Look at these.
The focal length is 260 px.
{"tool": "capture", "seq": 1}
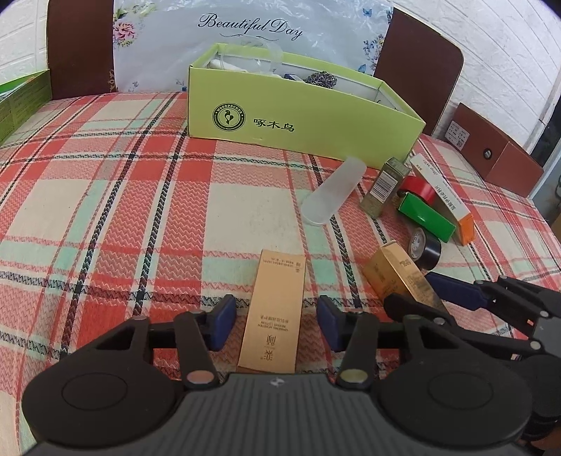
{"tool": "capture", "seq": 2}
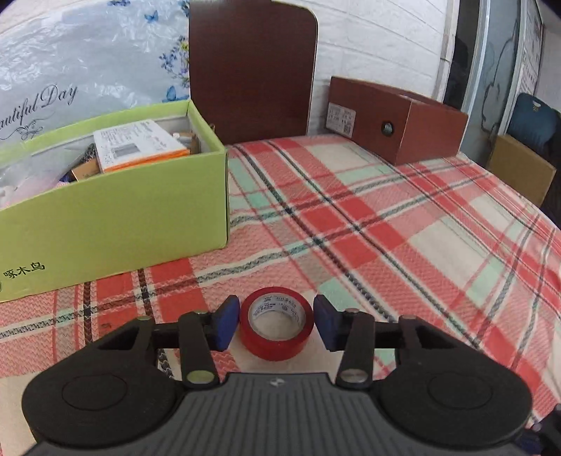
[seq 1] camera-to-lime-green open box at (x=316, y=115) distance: 25.9 cm.
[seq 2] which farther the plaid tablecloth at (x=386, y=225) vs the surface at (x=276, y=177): The surface at (x=276, y=177).
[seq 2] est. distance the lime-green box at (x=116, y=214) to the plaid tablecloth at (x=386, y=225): 25.1 cm.
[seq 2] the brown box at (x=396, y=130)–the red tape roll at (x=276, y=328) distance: 33.7 cm.
